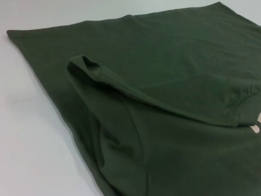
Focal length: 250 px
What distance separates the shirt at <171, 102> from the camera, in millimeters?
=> 320 millimeters
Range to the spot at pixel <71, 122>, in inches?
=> 10.7 inches
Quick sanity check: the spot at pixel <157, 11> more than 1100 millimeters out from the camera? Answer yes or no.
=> no
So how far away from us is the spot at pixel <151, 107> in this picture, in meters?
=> 0.305 meters
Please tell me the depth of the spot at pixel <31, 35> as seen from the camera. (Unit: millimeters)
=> 404 millimeters
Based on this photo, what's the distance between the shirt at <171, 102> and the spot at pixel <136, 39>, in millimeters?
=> 168 millimeters
